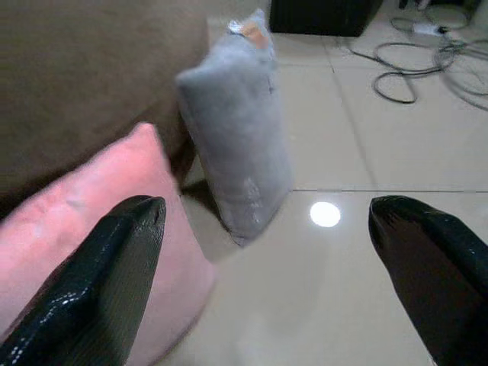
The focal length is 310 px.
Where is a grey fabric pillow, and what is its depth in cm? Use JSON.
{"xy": [232, 130], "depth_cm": 49.8}
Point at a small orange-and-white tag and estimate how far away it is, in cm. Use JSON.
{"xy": [245, 28], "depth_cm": 52.2}
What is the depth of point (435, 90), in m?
1.04
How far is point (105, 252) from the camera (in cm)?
6.5
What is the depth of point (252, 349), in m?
0.55
